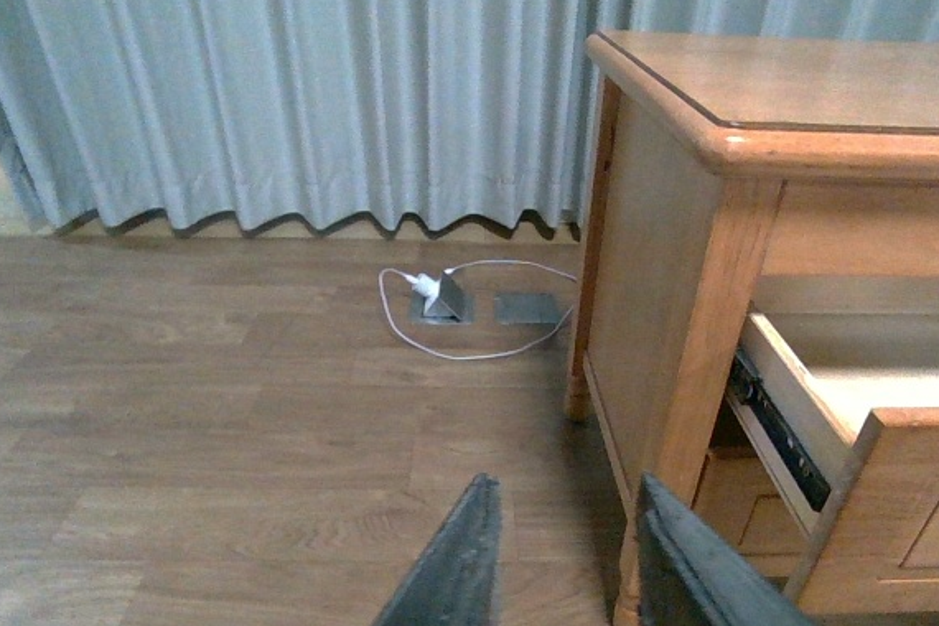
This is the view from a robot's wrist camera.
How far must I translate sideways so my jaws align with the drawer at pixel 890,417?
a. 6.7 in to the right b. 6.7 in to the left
a.
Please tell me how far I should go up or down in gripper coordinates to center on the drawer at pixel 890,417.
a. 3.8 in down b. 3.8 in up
a.
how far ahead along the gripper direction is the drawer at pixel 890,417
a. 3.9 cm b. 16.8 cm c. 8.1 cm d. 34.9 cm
b.
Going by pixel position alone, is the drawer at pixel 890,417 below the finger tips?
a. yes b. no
b.
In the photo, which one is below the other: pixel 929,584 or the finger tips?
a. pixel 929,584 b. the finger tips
a.
